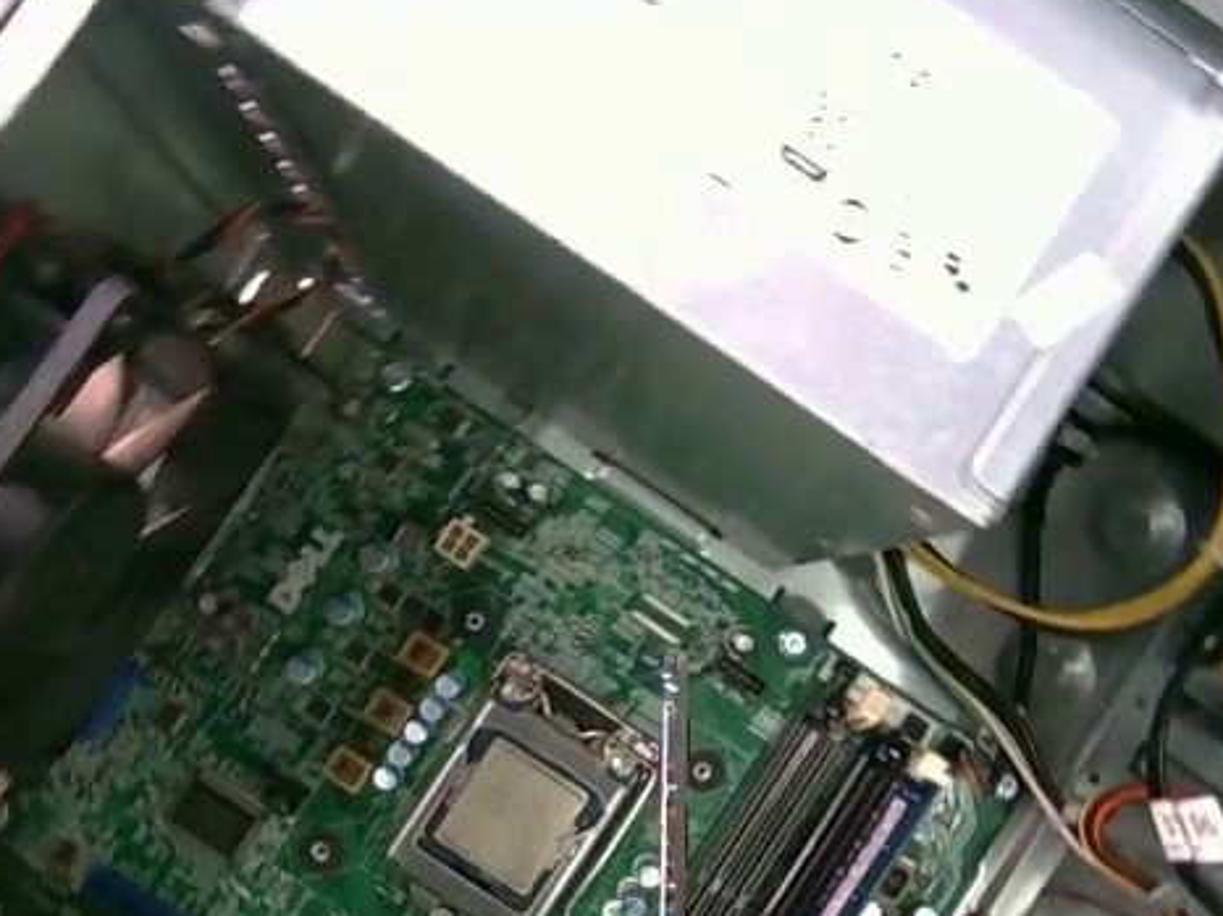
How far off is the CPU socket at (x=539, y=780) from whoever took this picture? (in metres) 0.280 metres.
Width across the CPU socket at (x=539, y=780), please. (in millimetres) 46 millimetres.
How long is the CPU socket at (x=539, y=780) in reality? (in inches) 2.6 inches.
